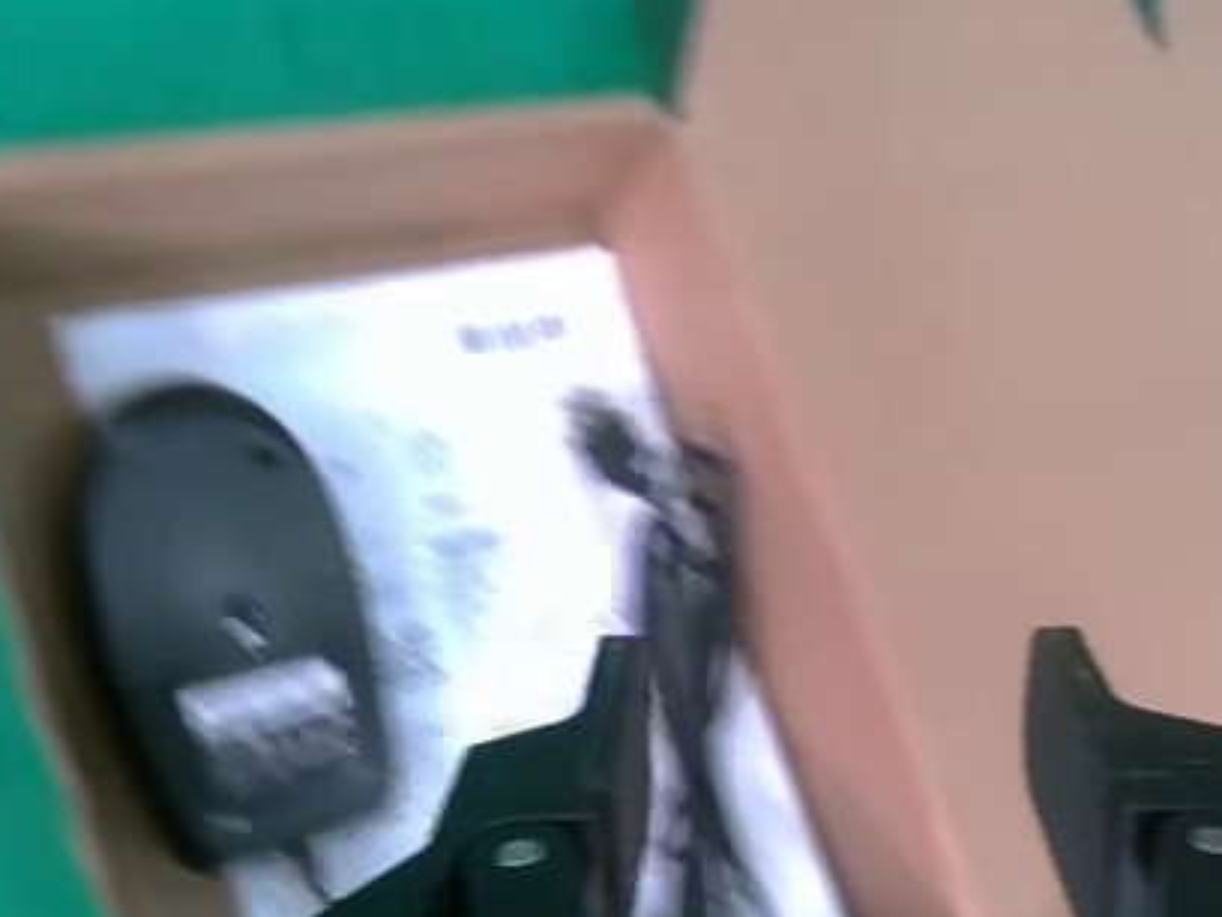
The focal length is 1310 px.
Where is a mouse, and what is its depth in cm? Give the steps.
Pixel: (226, 645)
Opposite edges: (165, 385), (289, 857)
Apparent size = sqrt((289 - 165)**2 + (857 - 385)**2) = 488 px
Actual size ~ 10.5 cm
Depth = focal length * actual size / apparent size = 1310 * 10.5 / 488 = 28.2 cm
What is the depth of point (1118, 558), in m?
0.35
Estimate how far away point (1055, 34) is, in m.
0.37
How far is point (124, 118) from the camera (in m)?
0.32
